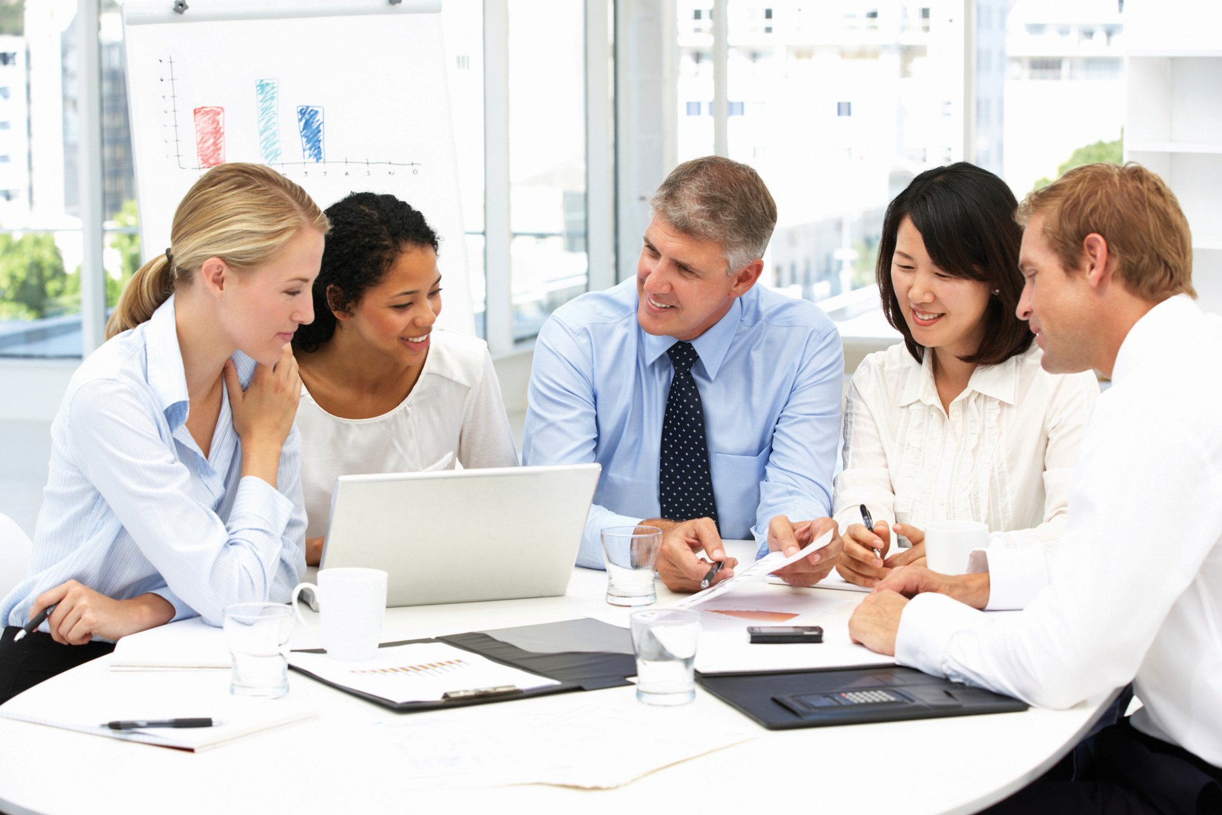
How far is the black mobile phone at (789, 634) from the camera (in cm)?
367.8
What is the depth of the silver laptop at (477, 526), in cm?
379.7
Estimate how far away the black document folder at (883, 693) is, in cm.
347.7
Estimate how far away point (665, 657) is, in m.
3.48
